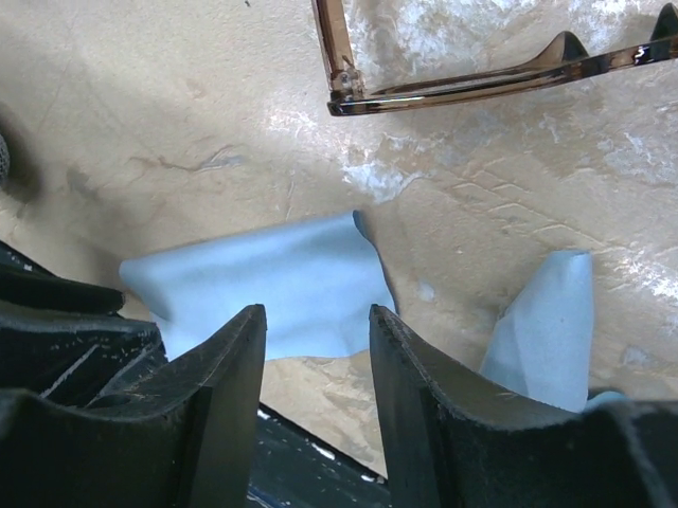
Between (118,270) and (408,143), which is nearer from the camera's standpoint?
(408,143)

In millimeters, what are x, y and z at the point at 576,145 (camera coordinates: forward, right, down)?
(148, 75, -34)

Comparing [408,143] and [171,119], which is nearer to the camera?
[408,143]

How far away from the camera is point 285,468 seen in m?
0.254

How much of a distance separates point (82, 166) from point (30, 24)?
0.221ft

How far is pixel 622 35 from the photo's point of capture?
133 millimetres

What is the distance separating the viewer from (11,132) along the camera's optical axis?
9.40 inches

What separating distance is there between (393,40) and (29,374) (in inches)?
7.41

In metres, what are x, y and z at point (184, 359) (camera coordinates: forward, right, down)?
(0.097, -0.033, 0.023)

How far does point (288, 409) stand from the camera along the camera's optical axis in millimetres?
241

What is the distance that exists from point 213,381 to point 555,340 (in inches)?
4.25

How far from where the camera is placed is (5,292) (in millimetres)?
200

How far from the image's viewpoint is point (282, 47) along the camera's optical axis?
0.170m

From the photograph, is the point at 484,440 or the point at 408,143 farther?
the point at 408,143

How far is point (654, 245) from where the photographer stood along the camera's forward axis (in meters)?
0.151

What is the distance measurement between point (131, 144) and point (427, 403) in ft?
0.636

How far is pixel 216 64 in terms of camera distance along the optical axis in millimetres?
182

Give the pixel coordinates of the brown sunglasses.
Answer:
(497, 76)
